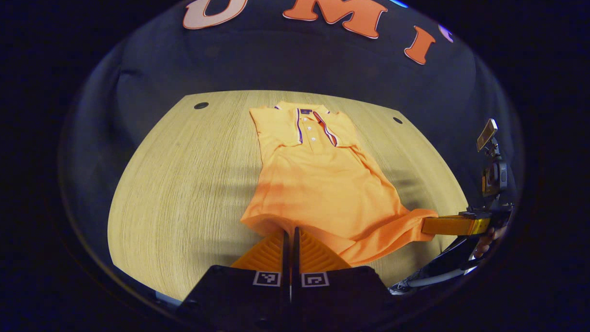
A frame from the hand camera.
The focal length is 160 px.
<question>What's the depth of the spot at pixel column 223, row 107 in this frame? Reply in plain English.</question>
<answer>About 45.9 centimetres from the camera.</answer>
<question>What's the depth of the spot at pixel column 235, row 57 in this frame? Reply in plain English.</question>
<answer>About 40.8 centimetres from the camera.</answer>
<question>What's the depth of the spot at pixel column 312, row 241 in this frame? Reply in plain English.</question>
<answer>About 12.3 centimetres from the camera.</answer>
